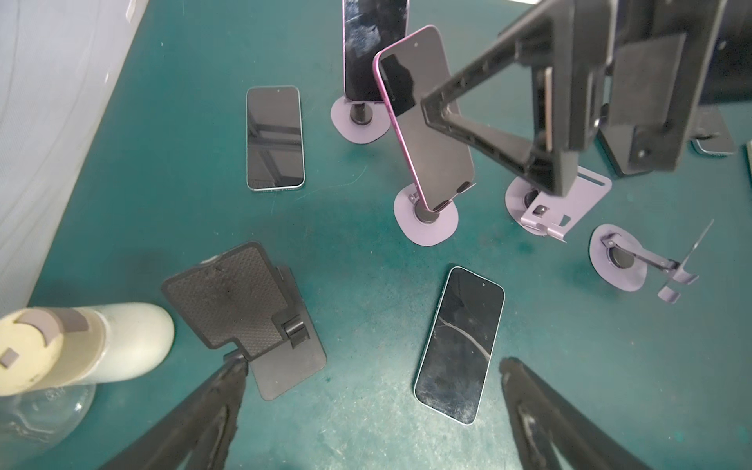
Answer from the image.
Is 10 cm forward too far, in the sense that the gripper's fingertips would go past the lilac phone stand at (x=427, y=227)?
no
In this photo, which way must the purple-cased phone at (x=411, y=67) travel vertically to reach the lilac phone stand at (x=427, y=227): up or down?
down
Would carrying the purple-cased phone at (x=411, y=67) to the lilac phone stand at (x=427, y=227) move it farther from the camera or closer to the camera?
farther
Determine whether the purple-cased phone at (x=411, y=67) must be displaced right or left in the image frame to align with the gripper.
left
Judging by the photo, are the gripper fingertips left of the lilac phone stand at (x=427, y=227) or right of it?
left
